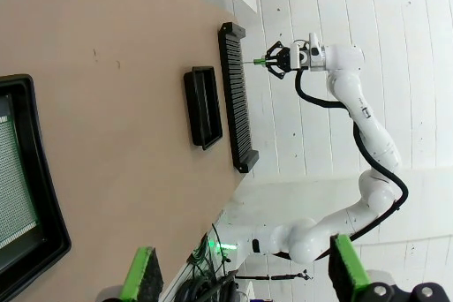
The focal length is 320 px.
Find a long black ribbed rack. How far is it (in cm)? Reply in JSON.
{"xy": [231, 33], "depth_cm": 95.6}
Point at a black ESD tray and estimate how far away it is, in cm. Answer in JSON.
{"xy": [2, 273], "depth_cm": 21.9}
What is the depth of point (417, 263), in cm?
212.8
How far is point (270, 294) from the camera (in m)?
2.426
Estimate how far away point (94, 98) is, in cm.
39.4
